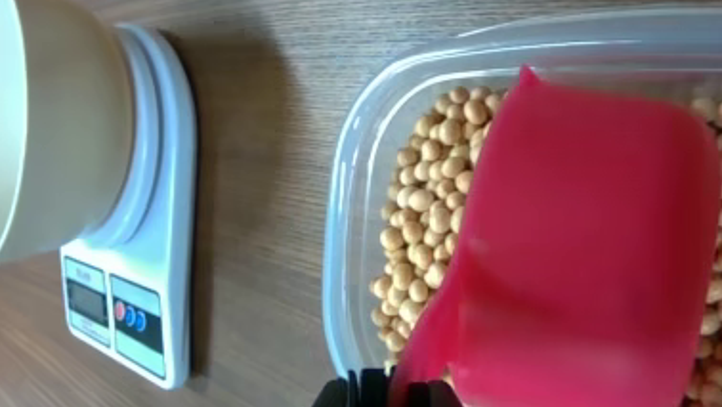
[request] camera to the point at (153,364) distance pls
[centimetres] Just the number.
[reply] 38.6
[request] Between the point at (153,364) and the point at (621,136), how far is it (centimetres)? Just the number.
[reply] 33.3
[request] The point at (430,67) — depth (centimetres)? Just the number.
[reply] 17.1
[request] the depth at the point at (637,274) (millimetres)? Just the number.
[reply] 123
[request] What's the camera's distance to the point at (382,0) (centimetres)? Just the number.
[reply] 27.6
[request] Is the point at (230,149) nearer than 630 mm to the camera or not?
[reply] Yes
